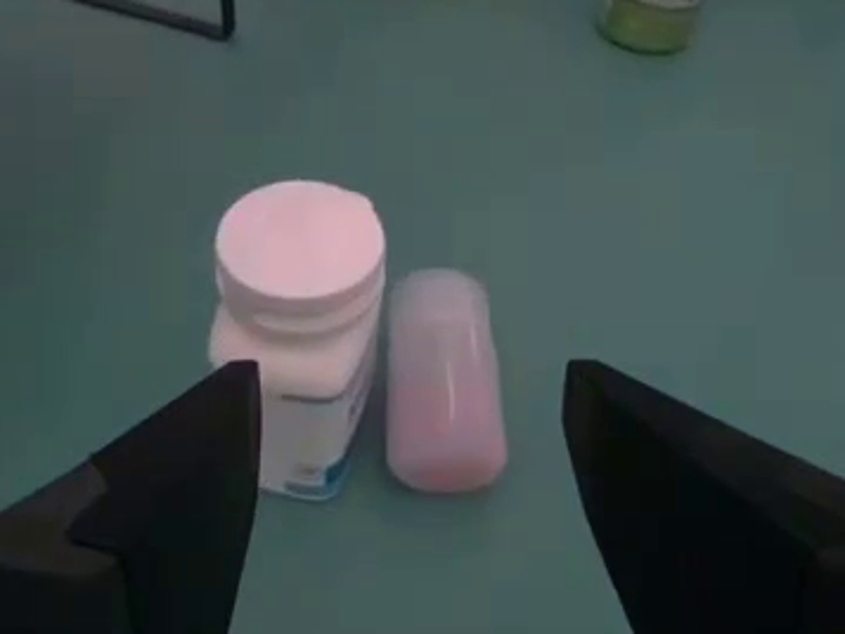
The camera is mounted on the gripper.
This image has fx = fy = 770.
the small pinkish bottle at <443, 382> grip opening:
3.1 cm.
the small pinkish bottle at <443, 382> vs the upright white-capped medicine bottle at <299, 327> nearer:
The upright white-capped medicine bottle.
the small pinkish bottle at <443, 382> longest visible dimension:
6.7 cm.
